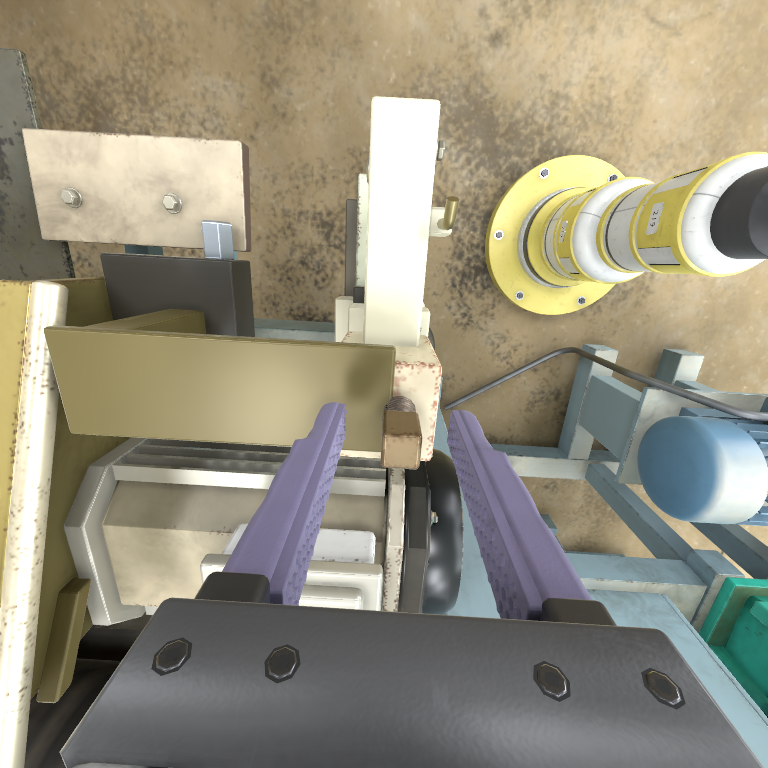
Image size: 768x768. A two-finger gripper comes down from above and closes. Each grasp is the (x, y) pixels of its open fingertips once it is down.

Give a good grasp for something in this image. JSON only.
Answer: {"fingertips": [[360, 419], [439, 422]]}

